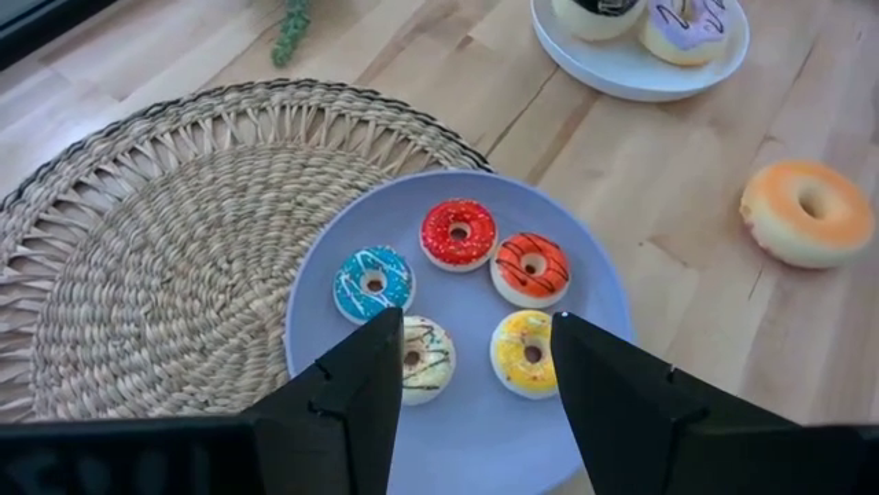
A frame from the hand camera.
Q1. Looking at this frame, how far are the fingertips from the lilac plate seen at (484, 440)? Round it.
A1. 0.16 m

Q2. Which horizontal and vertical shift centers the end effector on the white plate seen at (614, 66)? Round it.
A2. 0.14 m to the right, 0.08 m up

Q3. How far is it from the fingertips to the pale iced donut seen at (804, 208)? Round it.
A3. 0.34 m

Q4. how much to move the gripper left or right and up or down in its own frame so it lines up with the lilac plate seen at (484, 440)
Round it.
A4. 0.01 m to the right, 0.13 m down

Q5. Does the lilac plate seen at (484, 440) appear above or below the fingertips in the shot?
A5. below

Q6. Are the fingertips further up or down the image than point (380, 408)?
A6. up

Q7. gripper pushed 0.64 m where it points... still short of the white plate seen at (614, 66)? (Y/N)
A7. N

